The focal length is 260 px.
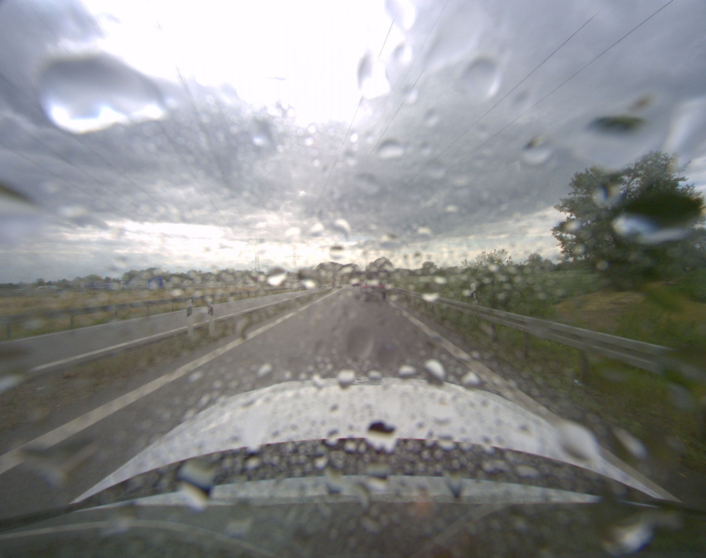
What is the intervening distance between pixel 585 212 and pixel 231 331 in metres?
58.8

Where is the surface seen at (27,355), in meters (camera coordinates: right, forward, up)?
(-7.56, 6.04, -1.76)

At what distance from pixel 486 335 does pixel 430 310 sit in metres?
6.38

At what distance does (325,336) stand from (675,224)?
65.4m

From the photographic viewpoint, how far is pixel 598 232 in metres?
42.7

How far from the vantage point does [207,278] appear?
25.0ft

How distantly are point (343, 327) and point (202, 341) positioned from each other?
3904mm

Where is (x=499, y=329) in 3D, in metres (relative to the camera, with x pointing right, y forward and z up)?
(4.22, 7.85, -1.54)

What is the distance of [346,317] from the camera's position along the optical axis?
10696mm

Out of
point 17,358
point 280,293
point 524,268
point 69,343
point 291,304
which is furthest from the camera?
point 280,293

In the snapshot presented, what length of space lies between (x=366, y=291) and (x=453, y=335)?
10616mm

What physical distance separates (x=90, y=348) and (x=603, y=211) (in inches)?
2462

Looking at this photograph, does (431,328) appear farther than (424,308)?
No

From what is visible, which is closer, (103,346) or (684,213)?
(103,346)

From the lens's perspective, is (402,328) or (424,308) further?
(424,308)

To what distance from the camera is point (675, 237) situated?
1737 inches

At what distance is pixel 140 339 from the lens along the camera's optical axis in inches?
290

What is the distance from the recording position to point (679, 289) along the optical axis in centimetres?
3022

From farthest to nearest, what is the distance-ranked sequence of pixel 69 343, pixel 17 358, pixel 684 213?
pixel 684 213, pixel 69 343, pixel 17 358

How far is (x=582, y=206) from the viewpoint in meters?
46.5

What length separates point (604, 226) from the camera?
135 feet

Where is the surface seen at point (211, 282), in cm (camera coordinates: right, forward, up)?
(-390, 701, -15)

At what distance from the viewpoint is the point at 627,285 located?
43.2 meters
